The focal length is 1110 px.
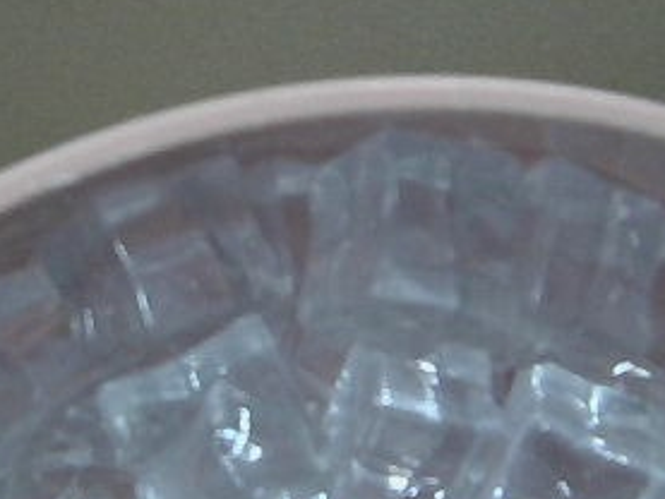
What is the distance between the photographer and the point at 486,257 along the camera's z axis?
159 mm

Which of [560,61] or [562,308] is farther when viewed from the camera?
[560,61]

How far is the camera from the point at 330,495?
16.2 cm

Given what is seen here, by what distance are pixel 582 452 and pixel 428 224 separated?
0.123 ft

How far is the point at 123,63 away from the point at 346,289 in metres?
0.070

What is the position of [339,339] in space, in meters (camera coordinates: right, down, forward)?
(0.001, 0.013, 0.161)

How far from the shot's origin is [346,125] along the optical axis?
0.156 metres

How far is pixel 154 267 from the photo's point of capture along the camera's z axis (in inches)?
6.23

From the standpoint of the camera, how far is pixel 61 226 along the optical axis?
6.17 inches

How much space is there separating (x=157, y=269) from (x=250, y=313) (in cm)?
1.5

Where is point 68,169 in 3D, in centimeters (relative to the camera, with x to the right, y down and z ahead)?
(-3.8, -1.1, 15.7)

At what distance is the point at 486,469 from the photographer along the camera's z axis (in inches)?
6.32

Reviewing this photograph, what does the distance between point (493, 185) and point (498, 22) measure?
63 mm

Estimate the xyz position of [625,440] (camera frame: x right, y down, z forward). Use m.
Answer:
(0.040, 0.026, 0.161)

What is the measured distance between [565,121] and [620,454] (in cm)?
4.7

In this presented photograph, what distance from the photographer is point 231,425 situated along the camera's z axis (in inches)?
6.31

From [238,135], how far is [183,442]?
0.044m

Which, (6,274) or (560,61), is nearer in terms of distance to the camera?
(6,274)

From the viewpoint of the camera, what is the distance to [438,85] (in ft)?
0.693

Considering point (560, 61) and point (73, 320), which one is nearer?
point (73, 320)

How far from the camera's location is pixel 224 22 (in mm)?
202
